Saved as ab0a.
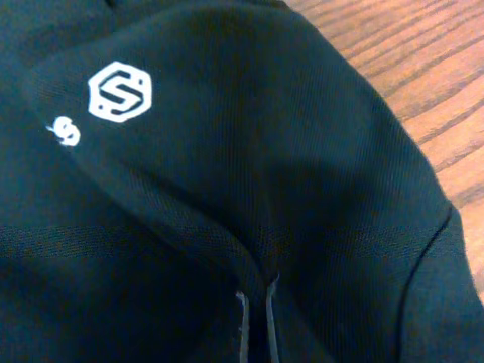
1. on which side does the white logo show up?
Left
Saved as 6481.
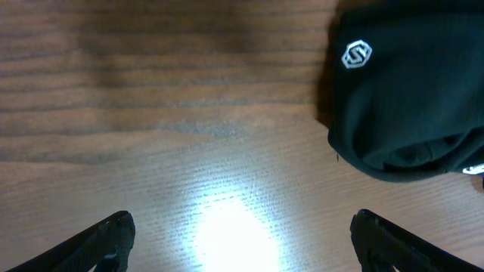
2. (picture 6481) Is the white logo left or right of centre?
Right
